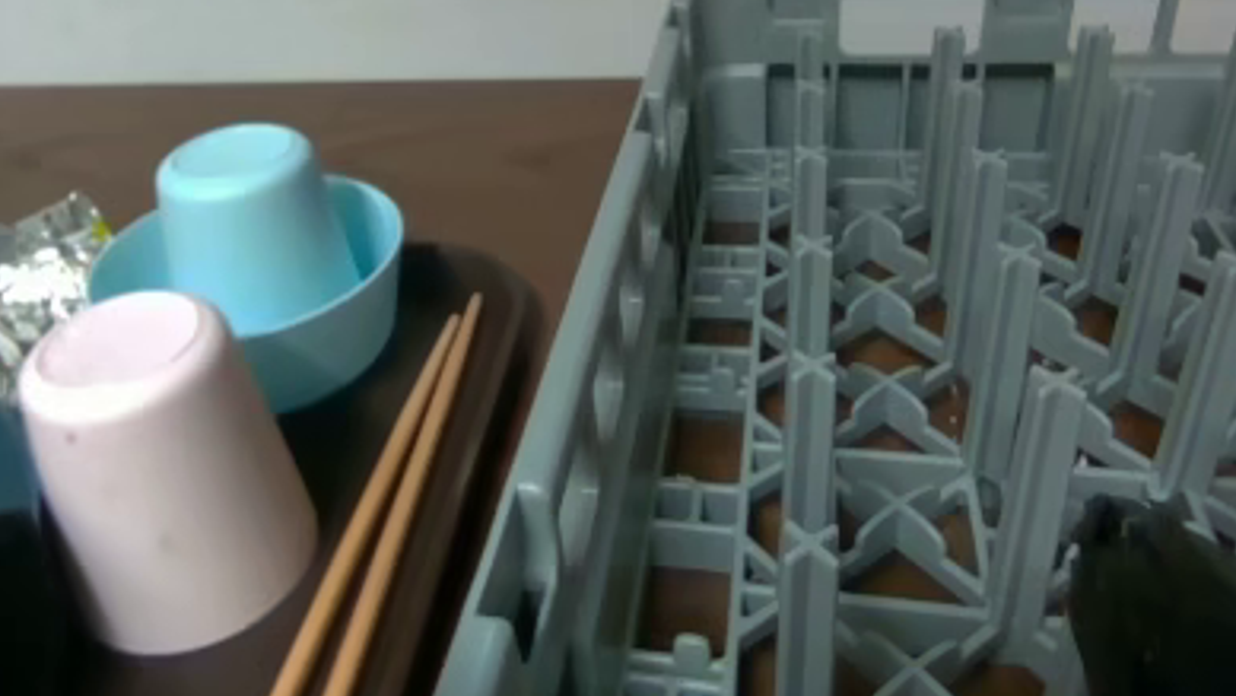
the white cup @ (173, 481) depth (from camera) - 266 millimetres.
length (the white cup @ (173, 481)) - 100 millimetres.
